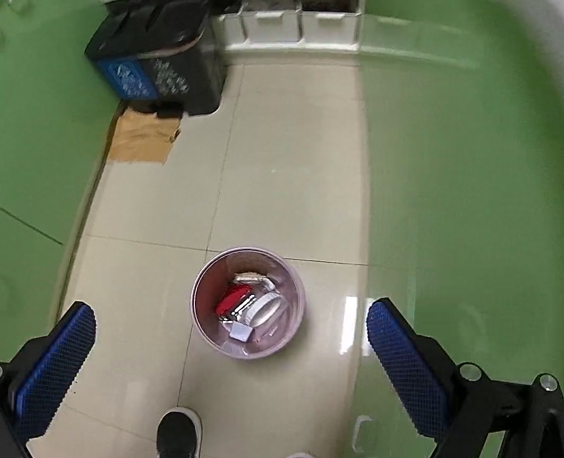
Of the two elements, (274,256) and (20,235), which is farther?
(20,235)

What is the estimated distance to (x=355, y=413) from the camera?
689 millimetres

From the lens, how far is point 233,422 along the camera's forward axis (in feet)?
2.473

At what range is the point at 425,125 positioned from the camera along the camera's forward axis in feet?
1.332

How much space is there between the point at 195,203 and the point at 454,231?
0.824 metres

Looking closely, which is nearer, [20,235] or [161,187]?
[20,235]

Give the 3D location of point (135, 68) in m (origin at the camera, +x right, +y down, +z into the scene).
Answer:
(-0.448, -0.510, 0.865)

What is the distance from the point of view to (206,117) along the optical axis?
110.8 centimetres

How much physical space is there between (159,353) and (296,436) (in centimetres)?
44.6

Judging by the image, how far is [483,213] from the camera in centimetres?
24.0

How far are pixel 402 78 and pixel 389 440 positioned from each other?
58.2 centimetres

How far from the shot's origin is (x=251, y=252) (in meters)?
0.640

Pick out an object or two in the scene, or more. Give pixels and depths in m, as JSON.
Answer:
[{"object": "white round lid", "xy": [265, 309], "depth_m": 0.725}, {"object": "red wrapper", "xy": [230, 298], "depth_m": 0.736}]

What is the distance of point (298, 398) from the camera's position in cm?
76.9

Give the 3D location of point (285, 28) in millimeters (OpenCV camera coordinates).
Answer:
(39, -720, 1028)

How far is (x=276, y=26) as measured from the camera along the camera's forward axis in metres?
1.019

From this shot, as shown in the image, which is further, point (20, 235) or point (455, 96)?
point (20, 235)

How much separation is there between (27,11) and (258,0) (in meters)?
0.828
